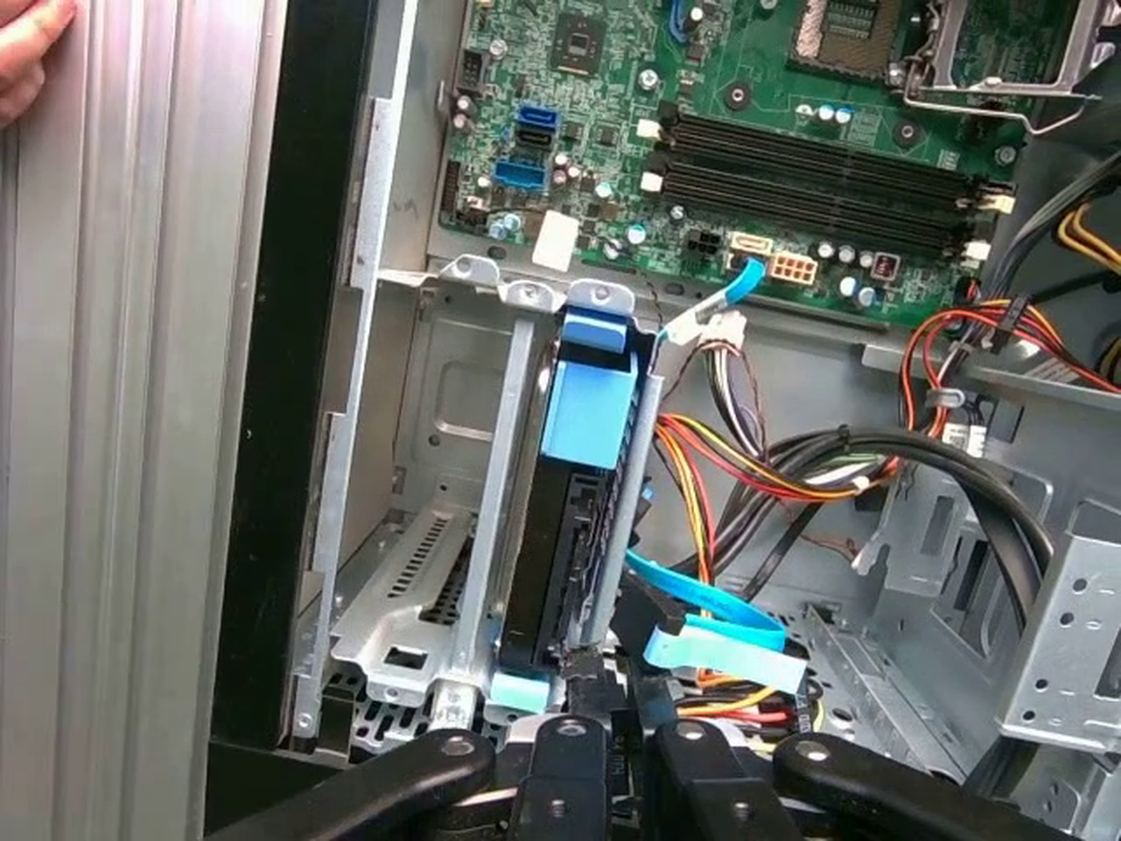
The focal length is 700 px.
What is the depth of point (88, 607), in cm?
37.5
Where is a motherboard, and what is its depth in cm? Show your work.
Pixel: (668, 139)
Edges: (452, 91), (1009, 178)
Span in pixels = √((1009 - 452)² + (178 - 91)²) = 564 px
Real span ≈ 24.6 cm
Depth = focal length × real span / span in pixels = 700 × 24.6 / 564 = 30.5 cm
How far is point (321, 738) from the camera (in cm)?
19.5
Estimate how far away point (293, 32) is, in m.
0.15
